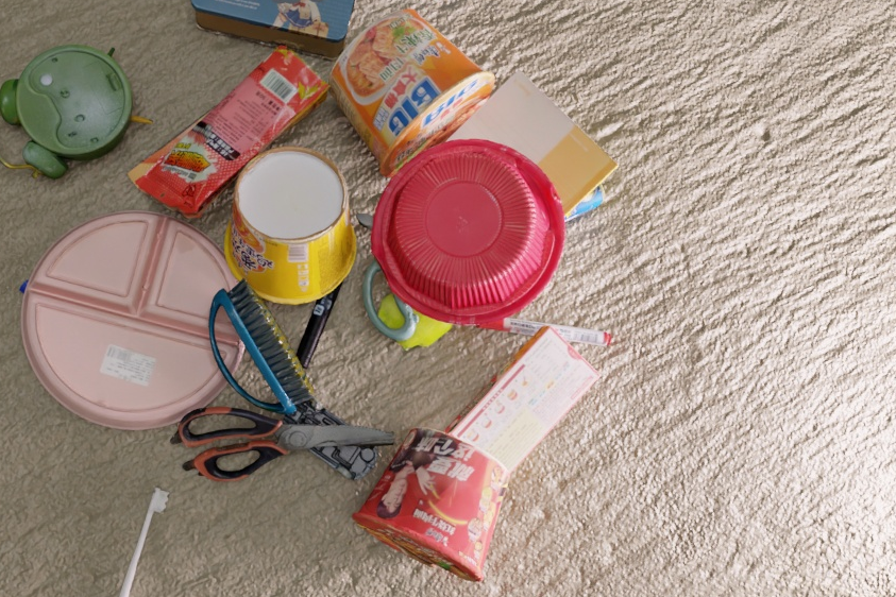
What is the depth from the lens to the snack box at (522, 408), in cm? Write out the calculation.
Opposite edges: (572, 347), (479, 449)
Physical size across the line of sight ≈ 14.4 cm
Apparent size = √((572 - 479)² + (449 - 347)²) = 138 px
Focal length ≈ 980 px
Depth = focal length · physical size / apparent size = 980 · 14.4 / 138 = 102.3 cm
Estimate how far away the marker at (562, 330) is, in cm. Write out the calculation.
Opposite edges: (479, 325), (610, 344)
Physical size across the line of sight ≈ 14.2 cm
Apparent size = √((610 - 479)² + (344 - 325)²) = 132 px
Depth = focal length · physical size / apparent size = 980 · 14.2 / 132 = 105.4 cm
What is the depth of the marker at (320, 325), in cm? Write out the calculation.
Opposite edges: (341, 284), (306, 368)
Physical size across the line of sight ≈ 9.6 cm
Apparent size = √((341 - 306)² + (368 - 284)²) = 91 px
Depth = focal length · physical size / apparent size = 980 · 9.6 / 91 = 103.4 cm
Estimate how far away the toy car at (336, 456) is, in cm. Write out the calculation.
Opposite edges: (297, 405), (369, 472)
Physical size across the line of sight ≈ 10.1 cm
Apparent size = √((369 - 297)² + (472 - 405)²) = 98 px
Depth = focal length · physical size / apparent size = 980 · 10.1 / 98 = 101.0 cm
